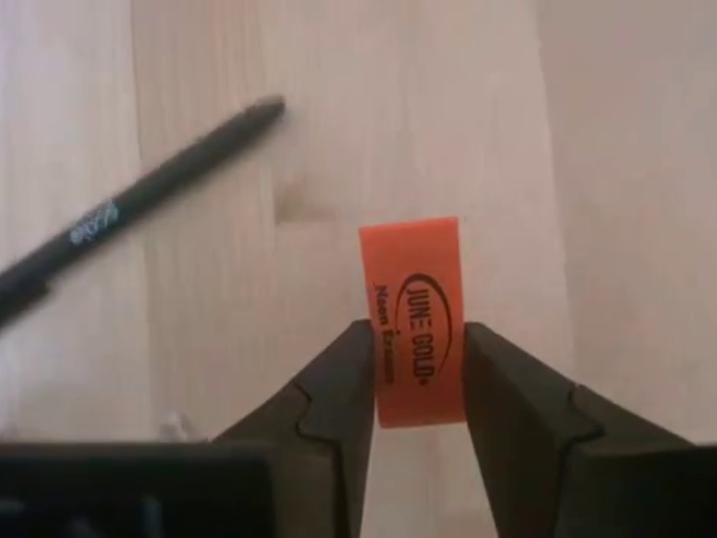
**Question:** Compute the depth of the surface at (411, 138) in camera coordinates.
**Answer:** Approximately 16.3 cm

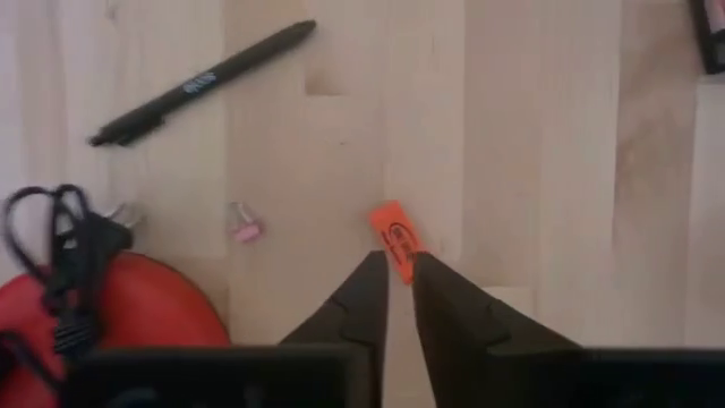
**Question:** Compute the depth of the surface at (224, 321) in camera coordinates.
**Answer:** Approximately 22.0 cm

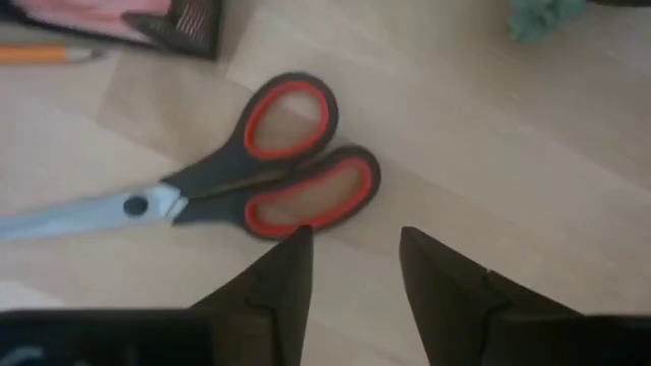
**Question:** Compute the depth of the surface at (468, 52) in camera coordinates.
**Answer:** Approximately 15.7 cm

